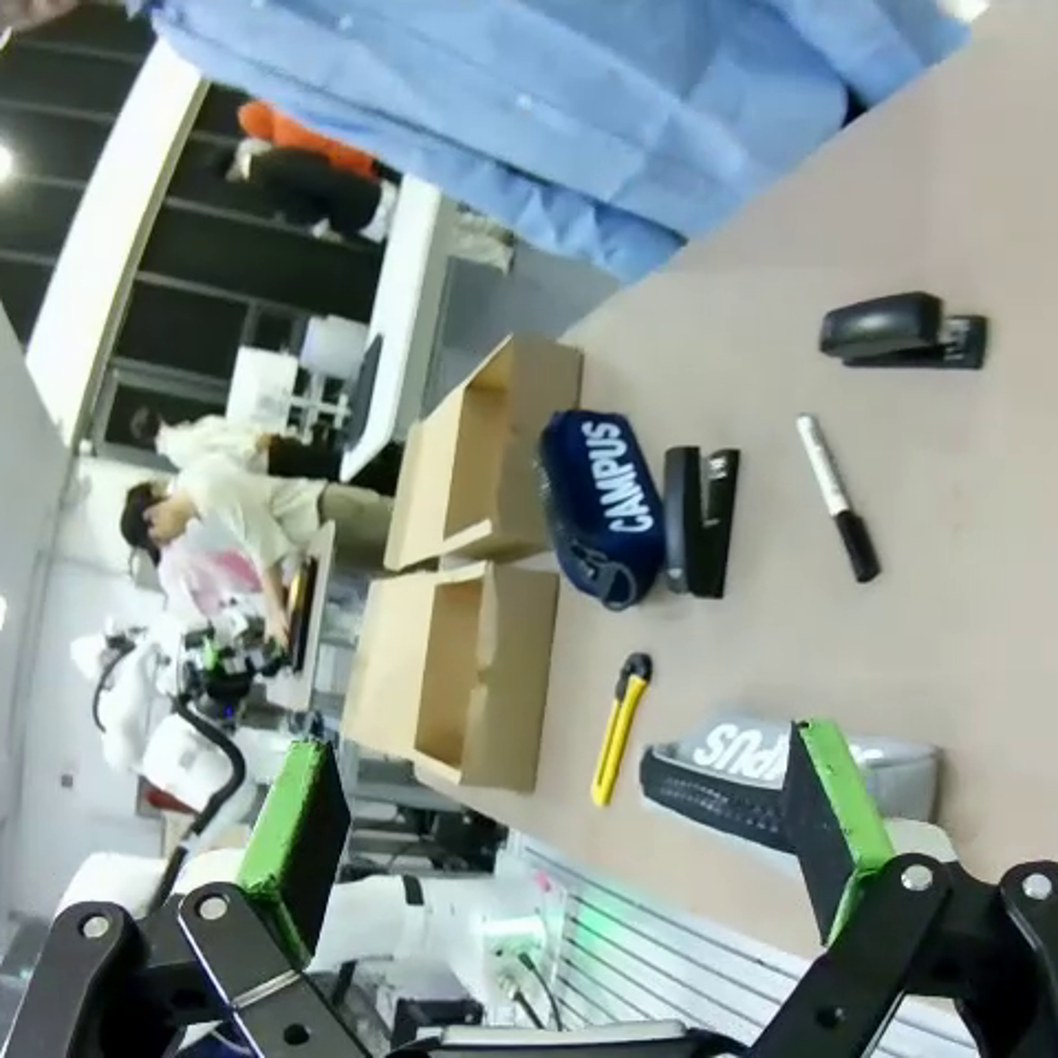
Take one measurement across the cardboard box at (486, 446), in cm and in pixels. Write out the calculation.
Physical size ≈ 26.1 cm
Endpoints: (463, 553), (510, 338)
Apparent size = √((510 − 463)² + (553 − 338)²) = 220 px
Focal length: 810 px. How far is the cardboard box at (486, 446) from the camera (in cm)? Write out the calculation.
Depth = focal length × physical size ÷ apparent size = 810 × 26.1 ÷ 220 = 96.1 cm
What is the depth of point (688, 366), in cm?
70.9
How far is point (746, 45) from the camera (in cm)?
56.2
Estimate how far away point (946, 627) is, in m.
0.402
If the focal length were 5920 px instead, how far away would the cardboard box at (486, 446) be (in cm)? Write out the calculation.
Depth = focal length × physical size ÷ apparent size = 5920 × 26.1 ÷ 220 = 702.3 cm
